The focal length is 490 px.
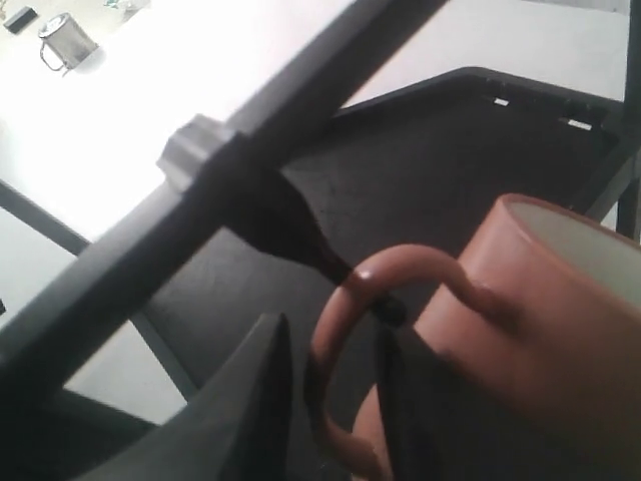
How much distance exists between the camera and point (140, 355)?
0.490m

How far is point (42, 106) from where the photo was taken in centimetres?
95.3

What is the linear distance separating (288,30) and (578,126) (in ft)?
1.968

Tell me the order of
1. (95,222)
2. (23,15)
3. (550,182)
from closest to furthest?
(550,182), (95,222), (23,15)

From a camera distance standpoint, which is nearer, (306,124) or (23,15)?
(306,124)

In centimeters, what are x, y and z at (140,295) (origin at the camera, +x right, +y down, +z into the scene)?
(-3.1, 1.3, 8.7)

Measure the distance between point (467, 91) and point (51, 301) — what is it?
0.280m

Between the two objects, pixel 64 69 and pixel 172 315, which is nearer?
pixel 172 315

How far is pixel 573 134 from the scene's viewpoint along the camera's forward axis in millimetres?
261

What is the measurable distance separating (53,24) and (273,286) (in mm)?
1053

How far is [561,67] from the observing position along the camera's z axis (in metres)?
0.506

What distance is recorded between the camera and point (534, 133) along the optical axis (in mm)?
272

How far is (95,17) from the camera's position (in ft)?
3.759

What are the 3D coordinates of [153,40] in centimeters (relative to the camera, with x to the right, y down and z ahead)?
(-31.4, -34.0, 94.4)

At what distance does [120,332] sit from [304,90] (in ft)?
1.610

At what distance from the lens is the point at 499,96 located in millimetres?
295

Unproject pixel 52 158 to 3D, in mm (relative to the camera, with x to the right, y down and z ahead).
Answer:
(-434, -100, 811)

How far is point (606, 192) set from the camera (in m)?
0.233

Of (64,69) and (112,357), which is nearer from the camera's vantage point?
(112,357)

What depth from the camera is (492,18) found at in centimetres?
59.4

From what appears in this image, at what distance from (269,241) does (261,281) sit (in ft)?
0.625

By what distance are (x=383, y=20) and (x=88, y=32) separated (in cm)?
119.3

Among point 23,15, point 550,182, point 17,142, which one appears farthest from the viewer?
point 23,15
